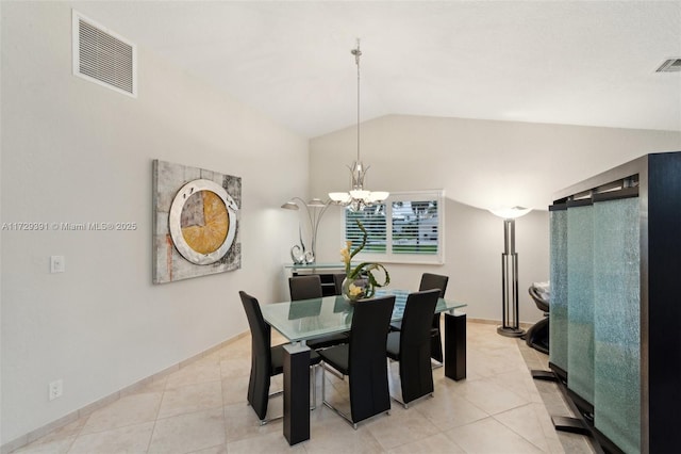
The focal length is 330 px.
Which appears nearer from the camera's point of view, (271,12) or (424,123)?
(271,12)

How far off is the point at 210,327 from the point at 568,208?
3676 mm

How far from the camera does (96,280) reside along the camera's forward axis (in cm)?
262

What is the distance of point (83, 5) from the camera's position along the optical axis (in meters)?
2.43

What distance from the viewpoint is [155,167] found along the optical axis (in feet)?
10.2

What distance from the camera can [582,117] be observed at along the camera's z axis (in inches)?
162

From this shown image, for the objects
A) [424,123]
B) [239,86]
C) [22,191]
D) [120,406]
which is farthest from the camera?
[424,123]

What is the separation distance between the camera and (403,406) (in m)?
2.61

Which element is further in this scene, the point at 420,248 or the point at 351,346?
the point at 420,248

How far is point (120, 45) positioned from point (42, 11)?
54cm

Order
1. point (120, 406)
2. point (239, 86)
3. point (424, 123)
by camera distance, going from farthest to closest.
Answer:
point (424, 123) → point (239, 86) → point (120, 406)

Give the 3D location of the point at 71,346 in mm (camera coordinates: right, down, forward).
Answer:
(-2015, 898, 2459)

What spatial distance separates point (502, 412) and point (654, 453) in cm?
144

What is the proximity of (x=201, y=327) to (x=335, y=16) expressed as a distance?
3.38 m

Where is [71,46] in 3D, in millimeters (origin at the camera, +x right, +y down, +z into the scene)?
(-2001, -1343, 2441)

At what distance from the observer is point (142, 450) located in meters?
2.12

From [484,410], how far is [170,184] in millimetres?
3442

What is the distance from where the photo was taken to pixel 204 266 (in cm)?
364

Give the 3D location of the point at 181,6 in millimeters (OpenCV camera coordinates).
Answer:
(-1230, -1699, 2535)

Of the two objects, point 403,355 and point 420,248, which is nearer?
point 403,355

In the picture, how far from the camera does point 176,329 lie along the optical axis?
11.0 ft

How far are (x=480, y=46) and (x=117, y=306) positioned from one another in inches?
151

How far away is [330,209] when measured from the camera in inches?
234
